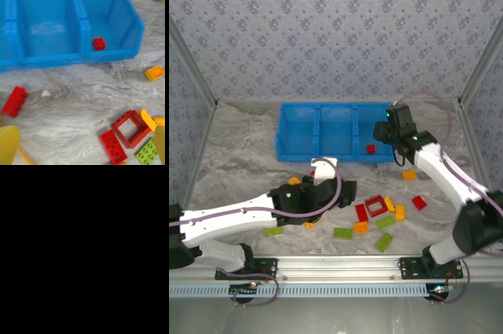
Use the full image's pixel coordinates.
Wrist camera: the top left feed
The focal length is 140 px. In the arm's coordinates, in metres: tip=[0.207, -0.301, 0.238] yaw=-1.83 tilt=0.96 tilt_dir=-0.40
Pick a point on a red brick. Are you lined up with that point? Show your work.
Red brick: at (113, 146)
Going straight down, the gripper lands at: (66, 148)
Error right in the image ≈ 0.097 m
Error up in the image ≈ 0.003 m
Image right, in the arm's axes = (cos(yaw), sin(yaw)) = (cos(-1.83), sin(-1.83)) = (-0.256, -0.967)
Image up, in the arm's axes = (-sin(yaw), cos(yaw)) = (0.967, -0.256)
Move = error right · image right + error up · image up = 0.097 · (-0.256, -0.967) + 0.003 · (0.967, -0.256) = (-0.022, -0.095) m
Goal = tip + move = (0.207, -0.301) + (-0.022, -0.095) = (0.185, -0.396) m
Length of the move = √((-0.022)² + (-0.095)²) = 0.098 m
Lined up (within 0.02 m)? 0.098 ≥ 0.02, so no
